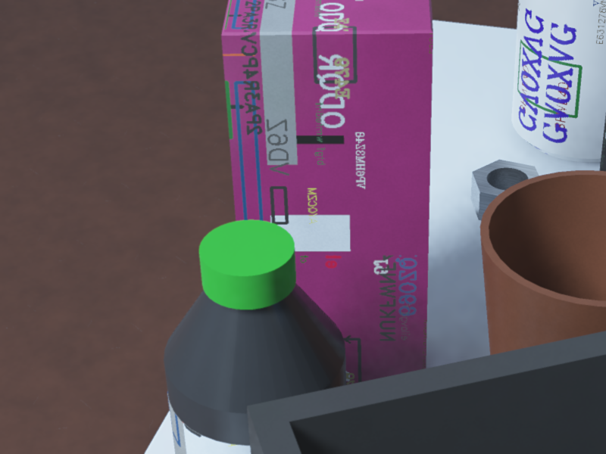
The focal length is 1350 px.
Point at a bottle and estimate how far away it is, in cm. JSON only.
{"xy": [245, 340], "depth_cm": 42.3}
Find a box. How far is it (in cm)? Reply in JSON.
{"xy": [340, 159], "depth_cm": 46.5}
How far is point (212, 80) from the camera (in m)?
2.331
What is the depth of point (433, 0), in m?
2.556
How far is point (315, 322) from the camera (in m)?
0.436
